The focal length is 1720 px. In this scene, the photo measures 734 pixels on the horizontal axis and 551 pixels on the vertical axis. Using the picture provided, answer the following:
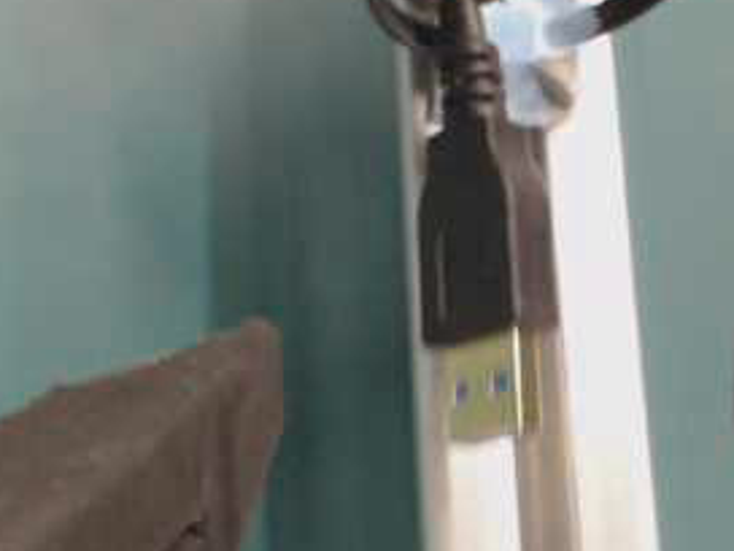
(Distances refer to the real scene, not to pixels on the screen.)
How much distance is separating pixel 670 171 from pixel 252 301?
0.220 ft

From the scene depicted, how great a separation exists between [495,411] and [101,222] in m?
0.083

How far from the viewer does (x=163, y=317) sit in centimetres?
25.2

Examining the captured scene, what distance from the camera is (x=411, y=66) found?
235 mm

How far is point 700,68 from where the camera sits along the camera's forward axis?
0.268 metres

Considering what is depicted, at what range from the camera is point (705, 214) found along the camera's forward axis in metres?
0.259

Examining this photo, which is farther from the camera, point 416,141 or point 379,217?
point 379,217

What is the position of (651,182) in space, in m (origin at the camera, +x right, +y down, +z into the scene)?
(0.044, -0.014, 0.261)

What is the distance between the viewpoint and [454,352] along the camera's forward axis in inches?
8.11

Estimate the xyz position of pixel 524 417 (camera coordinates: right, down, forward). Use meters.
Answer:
(0.018, 0.016, 0.197)

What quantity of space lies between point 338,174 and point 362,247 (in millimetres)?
12

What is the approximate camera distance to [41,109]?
263 millimetres

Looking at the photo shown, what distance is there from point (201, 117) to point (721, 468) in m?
0.094

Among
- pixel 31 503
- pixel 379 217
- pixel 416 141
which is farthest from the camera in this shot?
pixel 379 217

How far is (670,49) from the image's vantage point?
269 mm

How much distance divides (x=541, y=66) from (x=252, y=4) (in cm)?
6.0

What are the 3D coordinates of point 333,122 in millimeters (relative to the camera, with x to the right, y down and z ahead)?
(-5, -23, 263)

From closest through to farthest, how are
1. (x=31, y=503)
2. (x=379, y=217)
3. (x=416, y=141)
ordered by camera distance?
(x=31, y=503)
(x=416, y=141)
(x=379, y=217)

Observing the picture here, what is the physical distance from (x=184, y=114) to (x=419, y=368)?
5.6 cm

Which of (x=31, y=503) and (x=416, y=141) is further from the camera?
(x=416, y=141)

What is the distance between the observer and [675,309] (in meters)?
0.254

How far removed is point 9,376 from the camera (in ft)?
0.816
